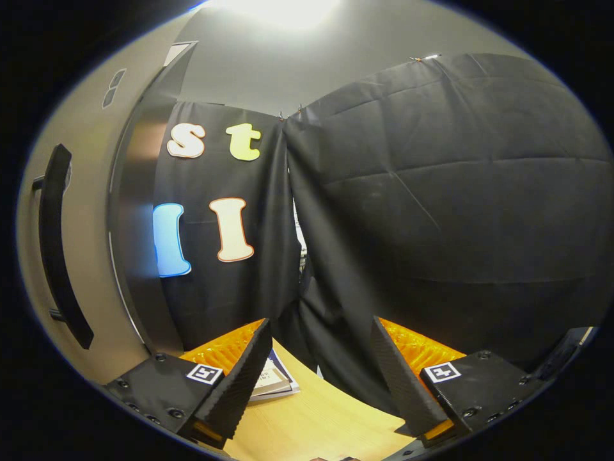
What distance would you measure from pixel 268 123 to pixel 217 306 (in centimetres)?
109.4

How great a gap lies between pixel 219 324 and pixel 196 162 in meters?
0.783

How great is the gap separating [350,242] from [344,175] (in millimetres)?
281

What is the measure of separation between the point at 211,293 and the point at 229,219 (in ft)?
1.191

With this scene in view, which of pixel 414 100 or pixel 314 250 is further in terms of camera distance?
pixel 314 250

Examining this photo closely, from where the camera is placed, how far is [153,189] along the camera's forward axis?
1.447 ft

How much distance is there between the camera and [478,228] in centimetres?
38.8

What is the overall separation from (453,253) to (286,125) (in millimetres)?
1094

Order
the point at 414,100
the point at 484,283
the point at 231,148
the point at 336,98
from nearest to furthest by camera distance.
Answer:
the point at 484,283 < the point at 414,100 < the point at 336,98 < the point at 231,148

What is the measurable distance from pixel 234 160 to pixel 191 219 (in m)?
0.380

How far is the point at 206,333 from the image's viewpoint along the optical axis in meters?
0.673

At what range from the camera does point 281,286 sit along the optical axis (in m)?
0.933

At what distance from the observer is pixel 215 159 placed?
807 millimetres

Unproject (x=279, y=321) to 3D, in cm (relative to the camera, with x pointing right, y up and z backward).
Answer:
(-14.4, -50.5, -90.8)

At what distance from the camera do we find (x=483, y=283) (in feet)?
1.228

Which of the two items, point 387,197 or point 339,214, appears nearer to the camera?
point 387,197

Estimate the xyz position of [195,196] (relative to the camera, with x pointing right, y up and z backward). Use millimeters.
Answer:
(-457, 156, -733)

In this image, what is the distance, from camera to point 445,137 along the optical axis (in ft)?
1.401

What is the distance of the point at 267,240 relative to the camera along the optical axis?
3.042ft

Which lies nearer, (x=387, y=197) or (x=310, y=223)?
(x=387, y=197)

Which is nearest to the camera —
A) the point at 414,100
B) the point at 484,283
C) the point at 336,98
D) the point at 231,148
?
the point at 484,283

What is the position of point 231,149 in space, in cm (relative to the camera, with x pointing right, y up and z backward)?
(-37.0, 44.0, -86.3)

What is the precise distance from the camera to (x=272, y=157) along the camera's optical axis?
1.007 metres
